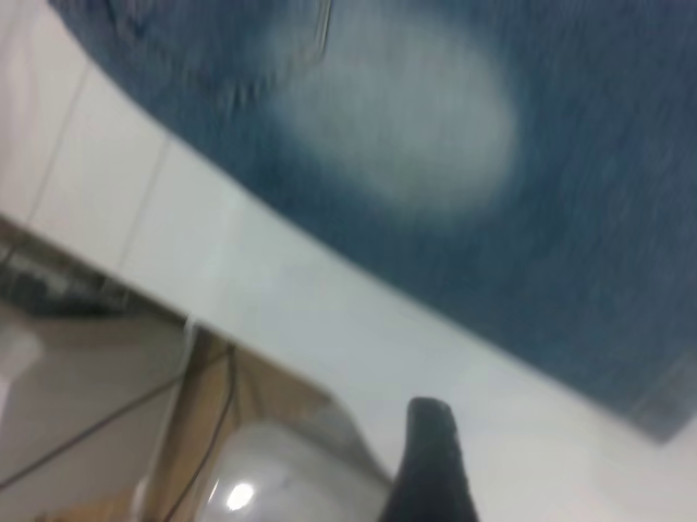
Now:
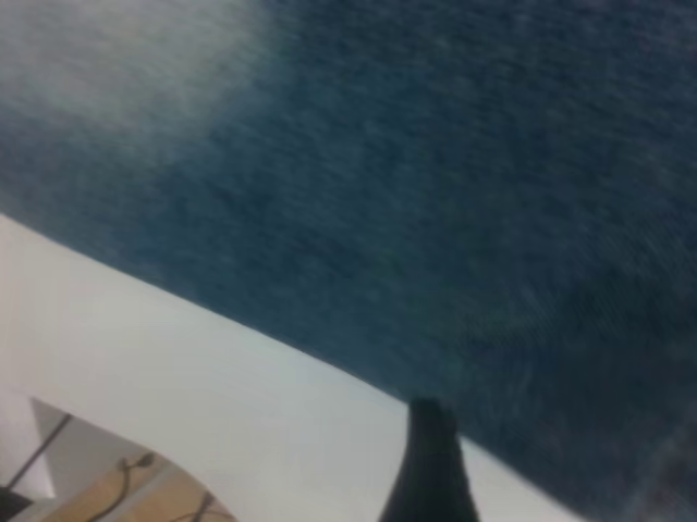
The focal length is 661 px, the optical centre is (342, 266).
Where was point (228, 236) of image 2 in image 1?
[438, 263]
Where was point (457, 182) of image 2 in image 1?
[586, 263]
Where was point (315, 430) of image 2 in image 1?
[446, 388]
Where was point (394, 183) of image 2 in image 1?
[552, 256]
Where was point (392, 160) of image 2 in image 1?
[555, 245]
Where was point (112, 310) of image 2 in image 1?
[332, 292]
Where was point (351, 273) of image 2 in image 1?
[509, 298]
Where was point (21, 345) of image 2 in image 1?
[241, 303]
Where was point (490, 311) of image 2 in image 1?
[584, 330]
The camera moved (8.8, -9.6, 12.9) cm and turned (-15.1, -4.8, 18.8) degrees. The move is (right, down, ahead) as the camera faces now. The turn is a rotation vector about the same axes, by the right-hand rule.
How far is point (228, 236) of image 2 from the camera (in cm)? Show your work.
In image 1: (438, 263)
Lens distortion: small
Without the rotation = (438, 263) rotated by (15.1, 4.8, -18.8) degrees = (464, 43)
Disparity in x = 464 − 228 = 236 px
Pixels from centre = 464 − 342 = 122 px
Depth = (focal length × move right − pixels from centre × move ahead) ÷ disparity = (661 × 8.8 − 122 × 12.9) ÷ 236 = (5816.8 − 1573.8) ÷ 236 = 4243 ÷ 236 = 18.0 cm
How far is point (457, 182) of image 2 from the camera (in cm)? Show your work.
In image 1: (586, 263)
Lens distortion: small
Without the rotation = (586, 263) rotated by (15.1, 4.8, -18.8) degrees = (620, -13)
Disparity in y = -13 − 182 = -195 px
Pixels from centre = -13 − 266 = -279 px
Depth = (focal length × move down − pixels from centre × move ahead) ÷ disparity = (661 × (-9.6) − (-279) × 12.9) ÷ (-195) = (-6345.6 − (-3599.1)) ÷ (-195) = -2746.5 ÷ (-195) = 14.1 cm
